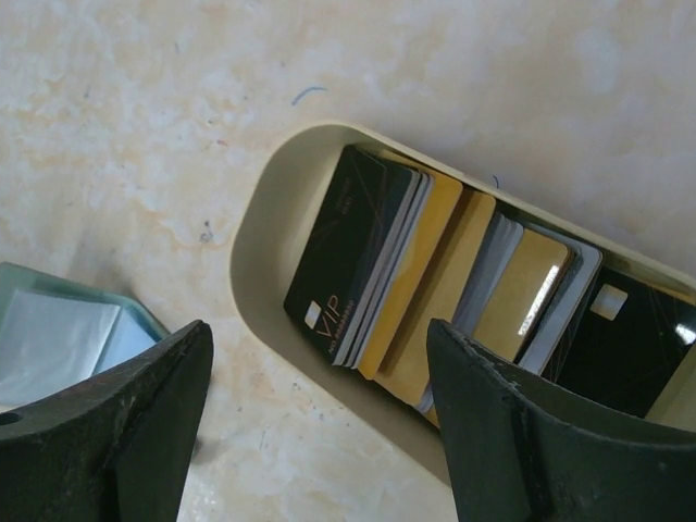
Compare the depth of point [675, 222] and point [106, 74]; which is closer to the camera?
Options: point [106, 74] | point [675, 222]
point [675, 222]
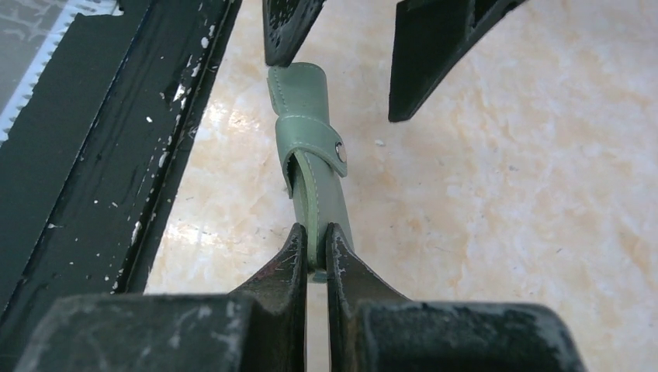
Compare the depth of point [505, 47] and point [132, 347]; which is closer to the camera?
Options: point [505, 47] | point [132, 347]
point [132, 347]
